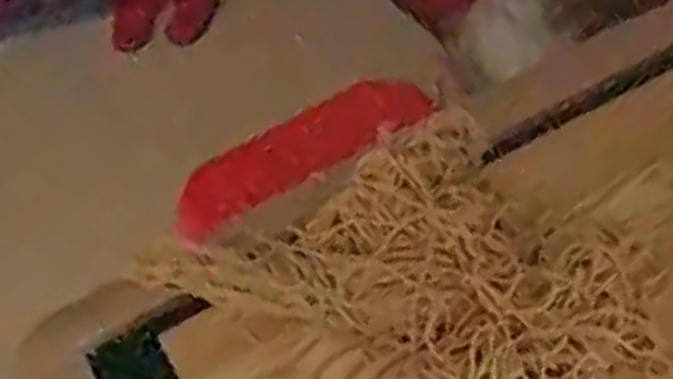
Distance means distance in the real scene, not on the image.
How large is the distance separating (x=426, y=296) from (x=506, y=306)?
0.165 feet

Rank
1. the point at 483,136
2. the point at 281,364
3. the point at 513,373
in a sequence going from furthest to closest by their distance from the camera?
1. the point at 483,136
2. the point at 281,364
3. the point at 513,373

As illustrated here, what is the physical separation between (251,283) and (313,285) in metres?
0.043

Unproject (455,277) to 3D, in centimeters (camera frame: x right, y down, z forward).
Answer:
(7.0, 5.2, 57.3)

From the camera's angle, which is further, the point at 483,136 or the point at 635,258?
the point at 483,136

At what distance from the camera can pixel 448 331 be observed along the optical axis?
55.7cm

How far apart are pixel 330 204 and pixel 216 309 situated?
0.099 m

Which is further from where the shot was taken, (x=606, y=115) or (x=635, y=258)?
(x=606, y=115)

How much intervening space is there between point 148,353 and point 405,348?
0.538 ft

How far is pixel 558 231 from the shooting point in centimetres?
60.1

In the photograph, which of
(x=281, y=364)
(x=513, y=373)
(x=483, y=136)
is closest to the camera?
(x=513, y=373)

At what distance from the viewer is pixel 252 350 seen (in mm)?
593

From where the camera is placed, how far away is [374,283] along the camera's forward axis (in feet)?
1.936

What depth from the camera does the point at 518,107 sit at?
716 millimetres

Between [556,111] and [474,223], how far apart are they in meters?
0.158

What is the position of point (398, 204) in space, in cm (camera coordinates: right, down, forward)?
(3.9, 1.0, 61.5)

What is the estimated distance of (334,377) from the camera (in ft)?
1.872

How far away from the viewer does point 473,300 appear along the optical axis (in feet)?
1.841

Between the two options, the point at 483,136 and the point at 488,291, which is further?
the point at 483,136

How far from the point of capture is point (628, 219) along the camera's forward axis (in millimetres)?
618

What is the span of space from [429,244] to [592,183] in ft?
0.445

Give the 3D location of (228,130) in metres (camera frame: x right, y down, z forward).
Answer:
(-0.101, -0.055, 0.950)

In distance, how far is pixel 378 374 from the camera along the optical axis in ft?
1.841
